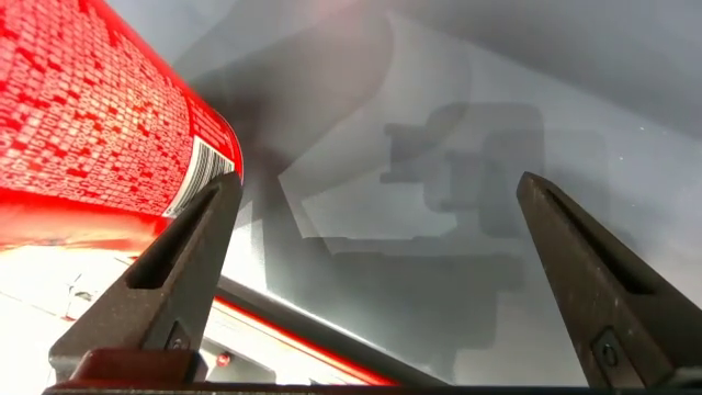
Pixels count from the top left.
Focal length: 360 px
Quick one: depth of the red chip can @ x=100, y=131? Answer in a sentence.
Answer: The range from the camera to the red chip can @ x=100, y=131 is 7.9 centimeters.
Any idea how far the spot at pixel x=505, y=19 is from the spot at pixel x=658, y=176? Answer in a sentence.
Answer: The Euclidean distance from the spot at pixel x=505, y=19 to the spot at pixel x=658, y=176 measures 9.7 centimeters.
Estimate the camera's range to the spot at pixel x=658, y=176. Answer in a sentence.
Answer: The spot at pixel x=658, y=176 is at a depth of 15.7 centimeters.
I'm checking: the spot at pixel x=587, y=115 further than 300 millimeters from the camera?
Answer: no
